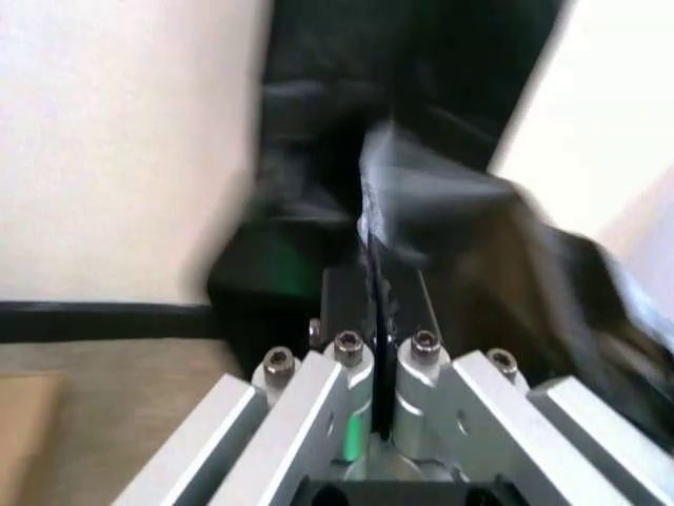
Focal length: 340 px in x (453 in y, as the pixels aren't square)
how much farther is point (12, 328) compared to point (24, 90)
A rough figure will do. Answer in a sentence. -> The front-to-back separation from point (24, 90) back to point (12, 328) is 11 centimeters.
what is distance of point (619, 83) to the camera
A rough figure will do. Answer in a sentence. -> From the viewpoint of this photo, point (619, 83) is 46 centimeters away.
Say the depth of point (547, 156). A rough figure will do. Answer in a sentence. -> Seen from the camera, point (547, 156) lies at a depth of 50 centimeters.
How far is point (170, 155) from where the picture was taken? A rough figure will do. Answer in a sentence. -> Along the camera's viewing axis, point (170, 155) is 36 centimeters out.
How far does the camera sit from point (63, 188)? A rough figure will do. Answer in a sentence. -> Point (63, 188) is at a depth of 35 centimeters.
